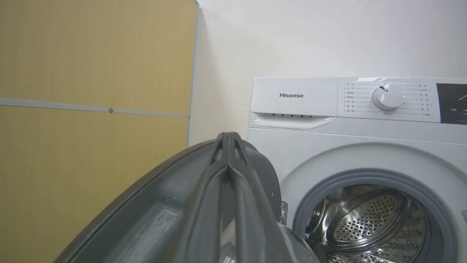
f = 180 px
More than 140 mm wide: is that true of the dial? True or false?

false

